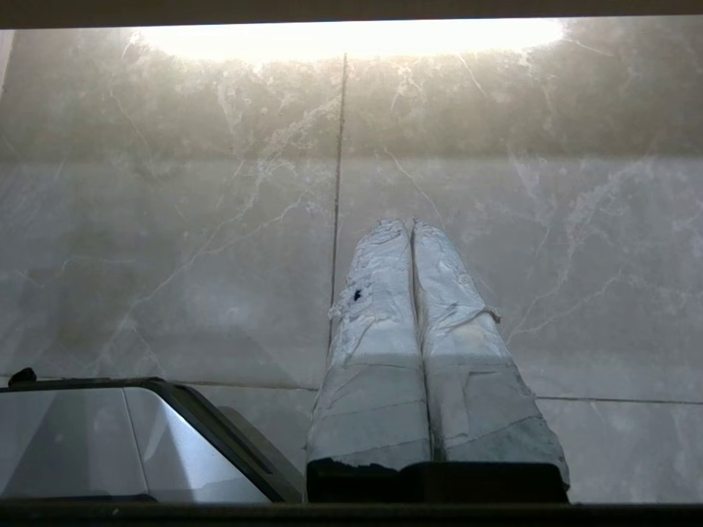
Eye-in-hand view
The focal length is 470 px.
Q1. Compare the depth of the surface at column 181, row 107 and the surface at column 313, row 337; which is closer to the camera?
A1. the surface at column 313, row 337

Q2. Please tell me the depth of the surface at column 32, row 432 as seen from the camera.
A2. 40.6 centimetres

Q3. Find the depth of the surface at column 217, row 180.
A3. 70.1 centimetres

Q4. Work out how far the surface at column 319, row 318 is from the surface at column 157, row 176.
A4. 32.5 centimetres

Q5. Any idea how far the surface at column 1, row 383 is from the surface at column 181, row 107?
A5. 46.5 centimetres

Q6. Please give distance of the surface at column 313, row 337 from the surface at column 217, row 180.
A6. 27.1 centimetres

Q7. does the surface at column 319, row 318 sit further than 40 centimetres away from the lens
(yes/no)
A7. yes

